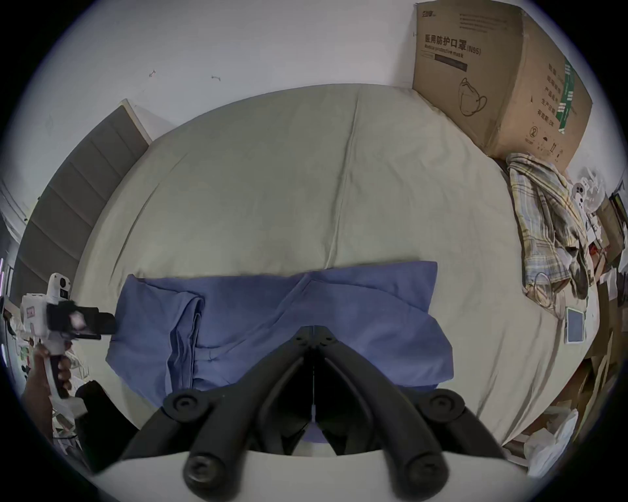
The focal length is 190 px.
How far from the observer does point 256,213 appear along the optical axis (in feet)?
0.871

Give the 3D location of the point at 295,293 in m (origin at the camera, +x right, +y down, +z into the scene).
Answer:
(-0.020, 0.046, 0.195)

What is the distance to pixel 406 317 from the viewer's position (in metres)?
0.165

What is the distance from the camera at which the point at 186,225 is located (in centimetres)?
27.8

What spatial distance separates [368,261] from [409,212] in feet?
0.328

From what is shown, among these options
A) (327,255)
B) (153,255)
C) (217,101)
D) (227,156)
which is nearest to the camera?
(327,255)

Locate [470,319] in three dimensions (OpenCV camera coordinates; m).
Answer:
(0.188, 0.082, 0.161)

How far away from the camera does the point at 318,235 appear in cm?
23.4

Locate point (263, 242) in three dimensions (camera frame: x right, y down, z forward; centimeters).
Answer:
(-6.7, -1.2, 24.0)

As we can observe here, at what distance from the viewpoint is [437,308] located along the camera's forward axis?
0.175m

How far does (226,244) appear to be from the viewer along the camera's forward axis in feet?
0.805

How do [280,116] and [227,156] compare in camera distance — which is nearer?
[227,156]

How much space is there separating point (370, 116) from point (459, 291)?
0.462 meters

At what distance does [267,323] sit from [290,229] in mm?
123

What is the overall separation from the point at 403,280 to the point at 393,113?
49.6 centimetres

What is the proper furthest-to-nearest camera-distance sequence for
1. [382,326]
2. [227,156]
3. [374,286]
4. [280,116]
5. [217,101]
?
[217,101], [280,116], [227,156], [374,286], [382,326]

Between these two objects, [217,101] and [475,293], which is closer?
[475,293]

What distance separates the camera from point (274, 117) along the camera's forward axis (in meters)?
0.446

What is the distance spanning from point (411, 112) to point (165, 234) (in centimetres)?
70.2

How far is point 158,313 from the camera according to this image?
0.654 ft

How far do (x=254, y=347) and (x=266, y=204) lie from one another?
0.199m

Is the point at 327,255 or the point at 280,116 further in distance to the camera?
the point at 280,116

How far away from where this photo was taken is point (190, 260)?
242mm
